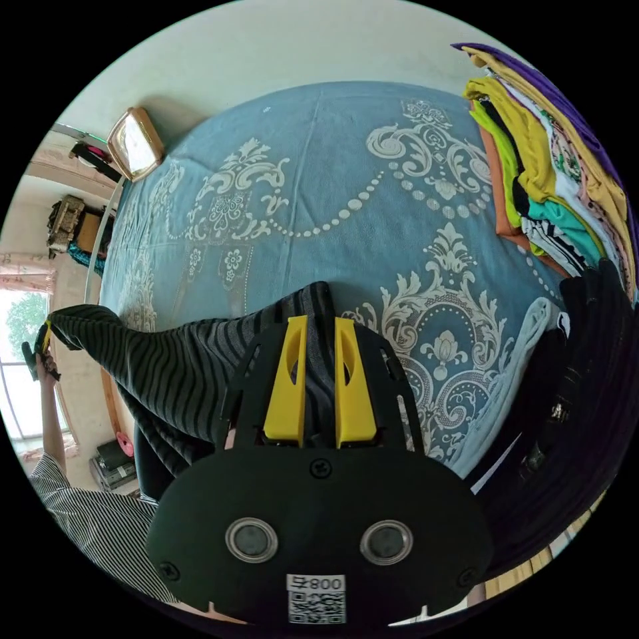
From the lens, the surface at (174, 264) is about 27 cm away.
Of the surface at (323, 260) and the surface at (415, 281), the shallower in depth is the surface at (415, 281).
The camera sees the surface at (351, 188) at a depth of 18 cm.
The surface at (217, 248) lies at roughly 23 cm from the camera.
The distance from the camera to the surface at (256, 237) is 22 cm.
From the viewpoint of this photo, the surface at (269, 238) is 21 cm away.
The segment joining the surface at (217, 248) and the surface at (269, 238) has a length of 9 cm.
